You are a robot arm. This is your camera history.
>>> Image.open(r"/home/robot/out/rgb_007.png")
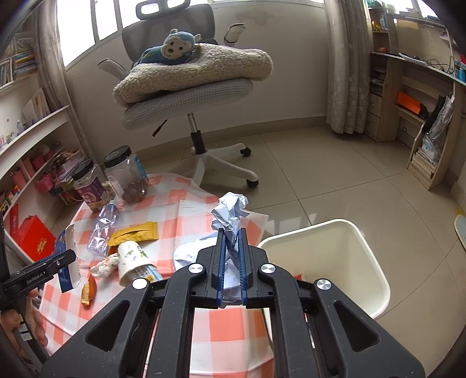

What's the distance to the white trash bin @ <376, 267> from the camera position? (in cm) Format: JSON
{"estimate_cm": 22.6}
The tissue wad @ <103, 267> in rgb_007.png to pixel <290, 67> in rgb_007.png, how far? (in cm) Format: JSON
{"estimate_cm": 147.4}
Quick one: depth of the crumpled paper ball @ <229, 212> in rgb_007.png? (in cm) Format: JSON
{"estimate_cm": 13.1}
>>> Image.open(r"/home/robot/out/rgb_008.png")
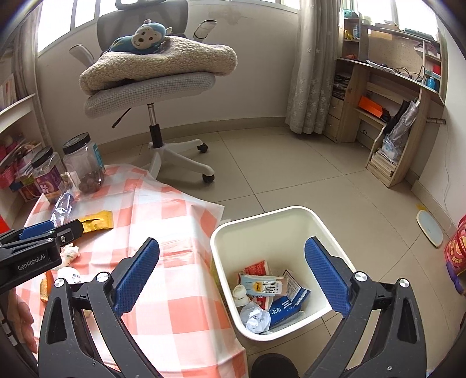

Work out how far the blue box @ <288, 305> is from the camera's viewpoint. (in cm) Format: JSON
{"estimate_cm": 39.6}
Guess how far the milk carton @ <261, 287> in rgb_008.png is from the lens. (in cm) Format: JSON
{"estimate_cm": 39.1}
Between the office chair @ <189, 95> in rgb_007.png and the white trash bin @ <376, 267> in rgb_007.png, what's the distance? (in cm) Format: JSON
{"estimate_cm": 62.6}
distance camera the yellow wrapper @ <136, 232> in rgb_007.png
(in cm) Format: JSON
{"estimate_cm": 37.4}
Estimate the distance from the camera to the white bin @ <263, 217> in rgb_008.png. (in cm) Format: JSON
{"estimate_cm": 35.4}
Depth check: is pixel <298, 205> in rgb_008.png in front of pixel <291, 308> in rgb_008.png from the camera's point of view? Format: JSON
{"estimate": false}
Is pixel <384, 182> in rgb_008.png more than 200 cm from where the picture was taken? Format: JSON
{"estimate": false}
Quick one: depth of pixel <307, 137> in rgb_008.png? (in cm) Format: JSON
{"estimate_cm": 131.2}
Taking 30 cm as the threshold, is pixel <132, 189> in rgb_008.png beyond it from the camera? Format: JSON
{"estimate": true}
